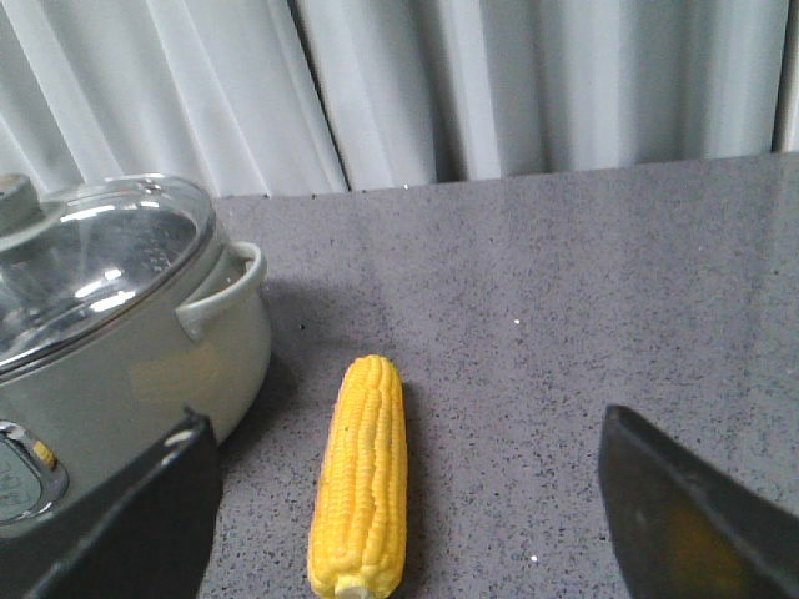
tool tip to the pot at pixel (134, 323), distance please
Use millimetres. 262 mm
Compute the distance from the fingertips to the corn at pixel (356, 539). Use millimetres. 196 mm
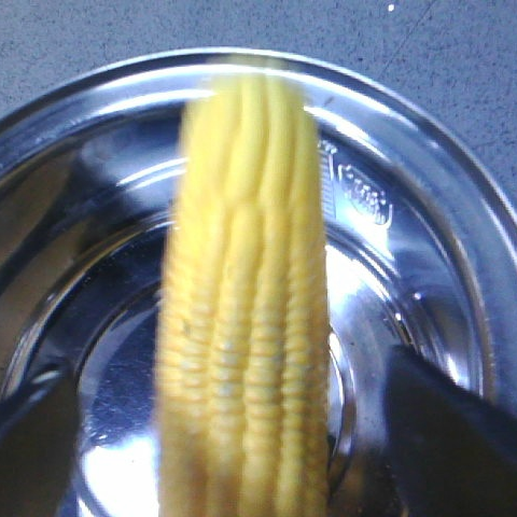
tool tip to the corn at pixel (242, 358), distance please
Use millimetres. 11 mm
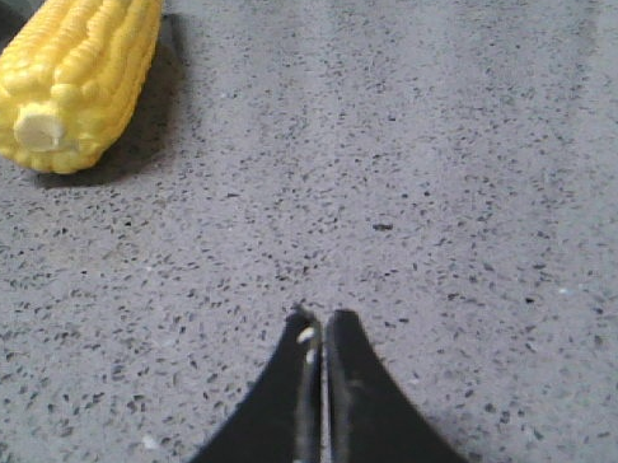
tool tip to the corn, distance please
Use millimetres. 137 mm
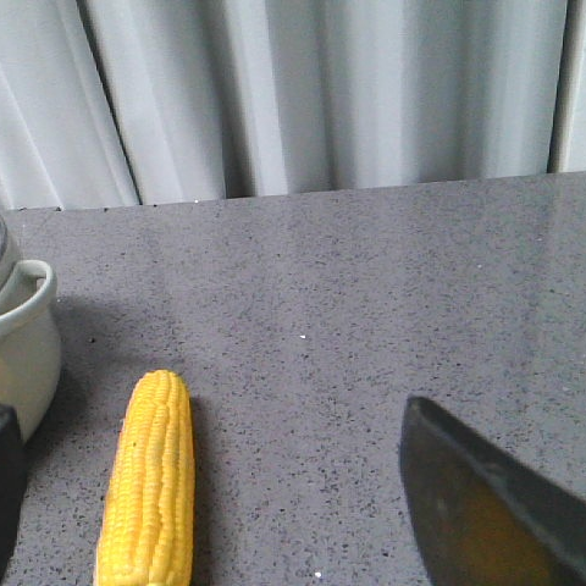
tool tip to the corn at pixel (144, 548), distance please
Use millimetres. 202 mm
